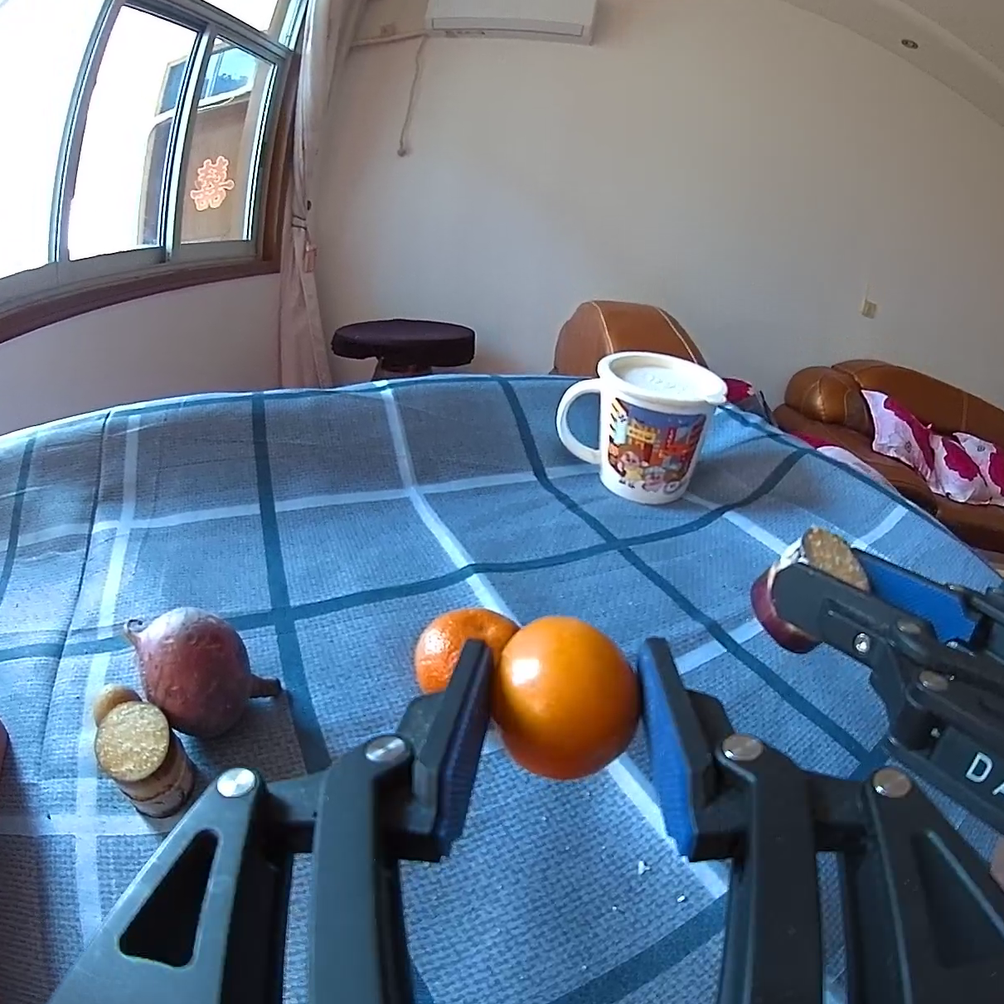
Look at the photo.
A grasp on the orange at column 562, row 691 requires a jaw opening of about 32 mm.
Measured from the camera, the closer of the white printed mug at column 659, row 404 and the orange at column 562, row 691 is the orange.
